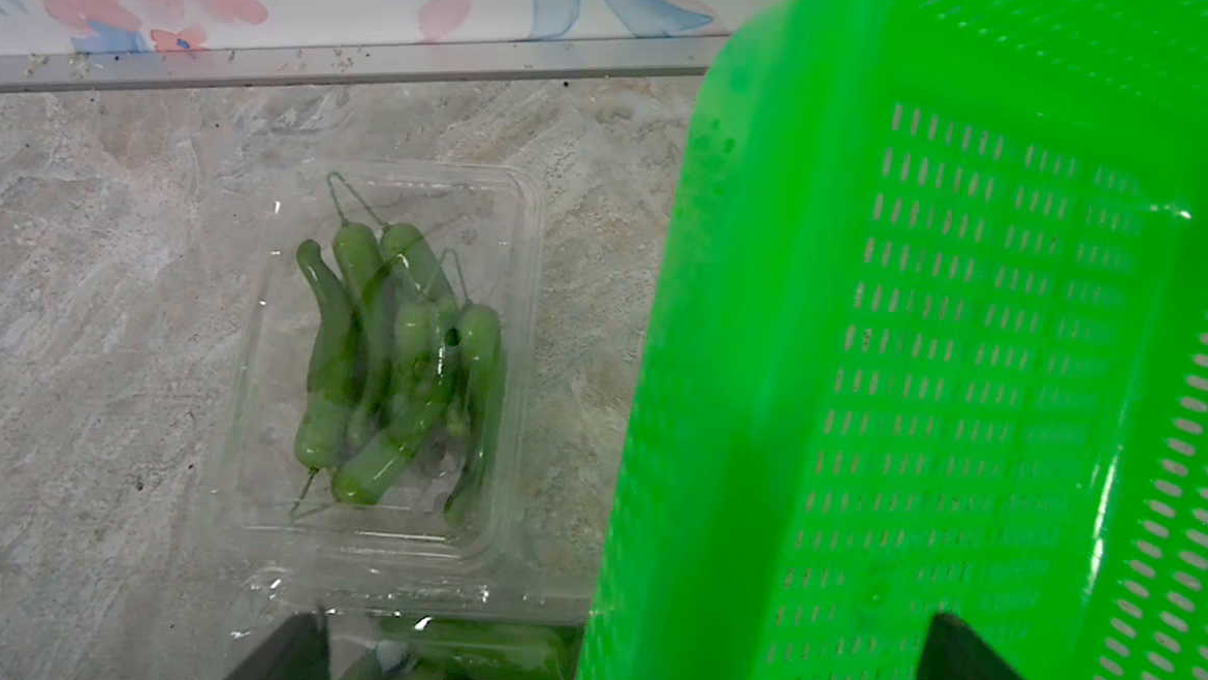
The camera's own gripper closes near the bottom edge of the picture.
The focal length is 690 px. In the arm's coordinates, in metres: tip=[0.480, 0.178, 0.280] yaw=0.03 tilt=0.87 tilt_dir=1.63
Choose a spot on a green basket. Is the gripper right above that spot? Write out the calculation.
Green basket: at (1157, 346)
Going straight down, the gripper lands at: (656, 599)
Gap right in the image ≈ 0.186 m
Gap up in the image ≈ 0.082 m
Image right, in the arm's axes = (cos(yaw), sin(yaw)) = (cos(0.03), sin(0.03)) = (1.000, 0.030)
Image up, in the arm's axes = (-sin(yaw), cos(yaw)) = (-0.030, 1.000)
Move = gap right * image right + gap up * image up = 0.186 * (1.000, 0.030) + 0.082 * (-0.030, 1.000) = (0.184, 0.088) m
Goal = tip + move = (0.480, 0.178) + (0.184, 0.088) = (0.664, 0.266) m
Length of the move = sqrt(0.184^2 + 0.088^2) = 0.204 m
Lined up (within 0.02 m)? 0.204 >= 0.02, so no
